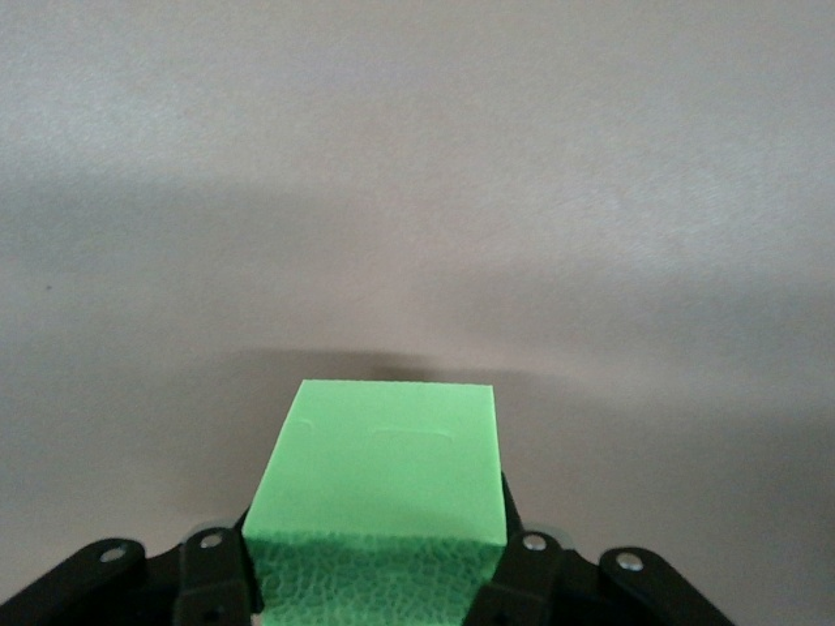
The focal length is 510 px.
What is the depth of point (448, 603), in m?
0.113
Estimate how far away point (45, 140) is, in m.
0.182
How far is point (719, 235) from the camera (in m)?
0.194
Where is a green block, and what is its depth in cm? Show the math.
Location: (375, 524)
Endpoints: (252, 503), (502, 503)
Apparent size = 502 - 252 = 250 px
Actual size ≈ 5.8 cm
Depth = focal length × actual size / apparent size = 510 × 5.8 / 250 = 11.8 cm
